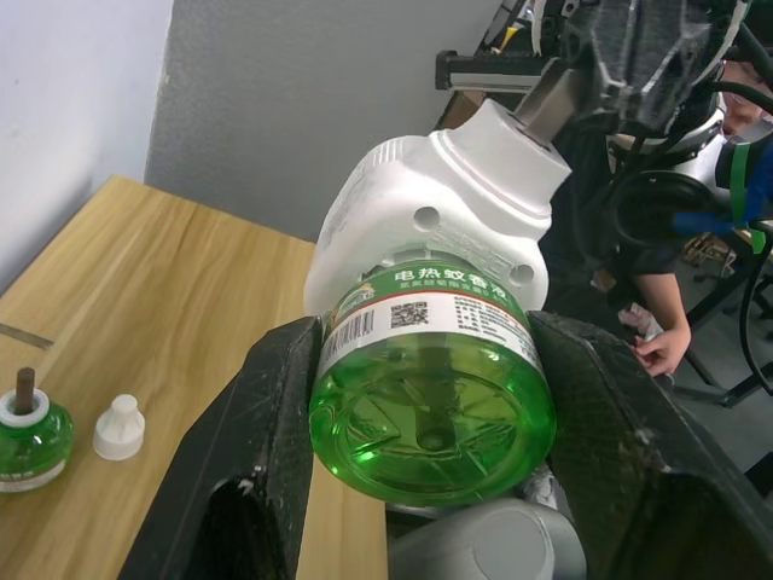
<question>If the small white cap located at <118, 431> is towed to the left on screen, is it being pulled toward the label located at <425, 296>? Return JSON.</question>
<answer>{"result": "no"}</answer>
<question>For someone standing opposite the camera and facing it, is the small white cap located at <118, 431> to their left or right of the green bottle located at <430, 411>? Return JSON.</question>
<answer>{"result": "right"}</answer>
